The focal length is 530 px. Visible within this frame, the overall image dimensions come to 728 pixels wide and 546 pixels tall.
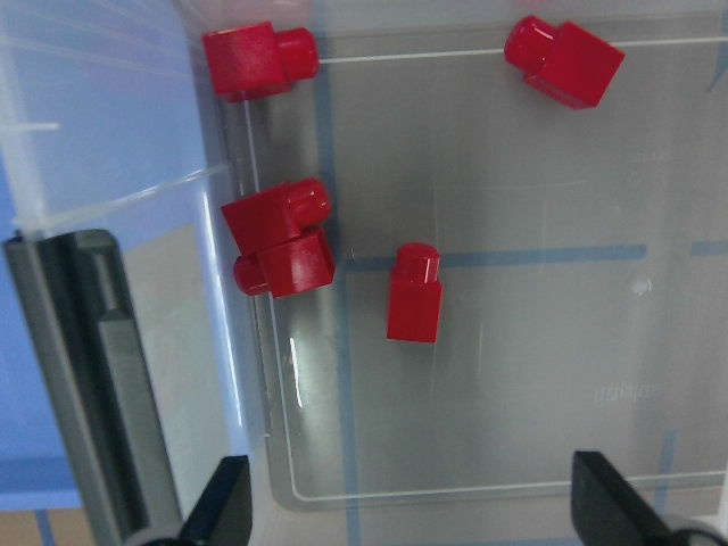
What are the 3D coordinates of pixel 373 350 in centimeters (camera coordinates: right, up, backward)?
(0.5, -5.2, -36.4)

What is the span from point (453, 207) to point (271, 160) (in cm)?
11.8

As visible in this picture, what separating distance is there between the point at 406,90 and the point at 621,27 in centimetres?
13.0

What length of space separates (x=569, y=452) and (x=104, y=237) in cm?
35.1

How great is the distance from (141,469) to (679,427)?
0.367 metres

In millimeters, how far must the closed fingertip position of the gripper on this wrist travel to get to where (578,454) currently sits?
49

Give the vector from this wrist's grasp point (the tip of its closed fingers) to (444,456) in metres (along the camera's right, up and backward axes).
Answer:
(0.044, -0.076, -0.228)

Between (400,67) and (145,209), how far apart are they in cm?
17.4

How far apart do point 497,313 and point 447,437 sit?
100mm

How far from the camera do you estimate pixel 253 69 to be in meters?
0.278

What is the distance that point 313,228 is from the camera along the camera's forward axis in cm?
31.8

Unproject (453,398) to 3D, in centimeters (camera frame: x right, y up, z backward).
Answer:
(6.1, -8.8, -37.6)

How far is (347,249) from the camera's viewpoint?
1.128ft

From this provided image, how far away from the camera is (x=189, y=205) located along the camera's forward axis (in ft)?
0.887

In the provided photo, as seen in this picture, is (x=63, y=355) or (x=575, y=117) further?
(x=575, y=117)

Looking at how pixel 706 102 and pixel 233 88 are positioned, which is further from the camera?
pixel 706 102

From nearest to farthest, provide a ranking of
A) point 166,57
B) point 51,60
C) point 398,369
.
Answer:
point 51,60 < point 166,57 < point 398,369

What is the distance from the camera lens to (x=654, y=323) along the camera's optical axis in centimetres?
36.1

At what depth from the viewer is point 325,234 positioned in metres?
0.341

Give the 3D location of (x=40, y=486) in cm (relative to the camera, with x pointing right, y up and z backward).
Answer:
(-23.1, -14.9, -37.1)

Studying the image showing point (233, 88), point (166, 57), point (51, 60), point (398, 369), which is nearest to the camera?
point (51, 60)

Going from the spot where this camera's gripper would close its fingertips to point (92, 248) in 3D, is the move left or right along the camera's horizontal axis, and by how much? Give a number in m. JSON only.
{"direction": "left", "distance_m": 0.101}

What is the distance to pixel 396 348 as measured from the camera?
0.364 meters

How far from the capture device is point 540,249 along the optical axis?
1.135ft

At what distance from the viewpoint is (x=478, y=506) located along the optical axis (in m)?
0.401

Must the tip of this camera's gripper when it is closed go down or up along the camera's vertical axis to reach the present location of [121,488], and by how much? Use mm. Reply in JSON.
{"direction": "down", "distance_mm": 21}

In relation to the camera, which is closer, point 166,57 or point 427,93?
point 166,57
